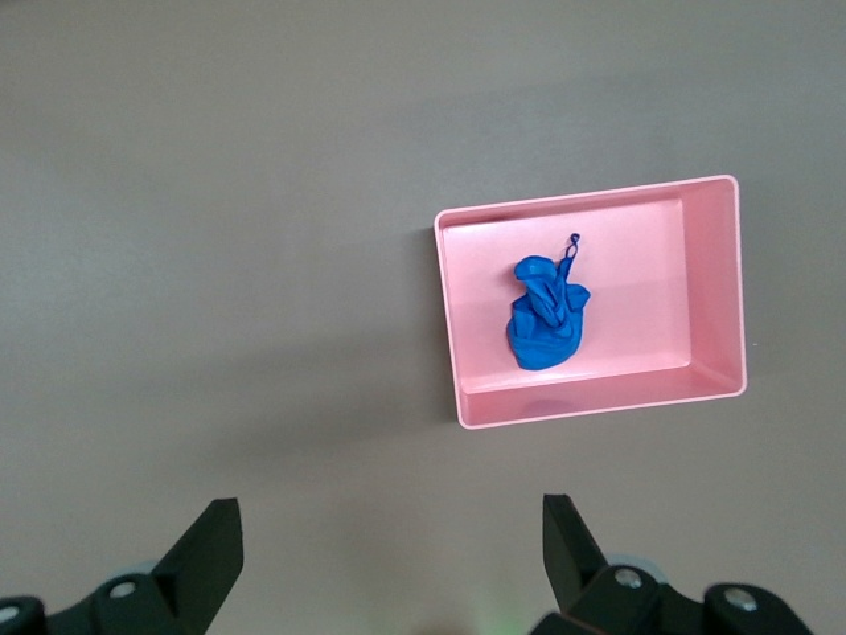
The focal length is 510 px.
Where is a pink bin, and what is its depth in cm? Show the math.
Pixel: (658, 248)
Edge pixels: (447, 320), (740, 284)
Apparent size = sqrt((740 - 447)**2 + (320 - 284)**2) = 295 px
Real size ~ 33.4 cm
Depth = focal length * real size / apparent size = 510 * 33.4 / 295 = 57.7 cm
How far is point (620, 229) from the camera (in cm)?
63.4
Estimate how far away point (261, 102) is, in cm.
61.3
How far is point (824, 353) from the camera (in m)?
0.655
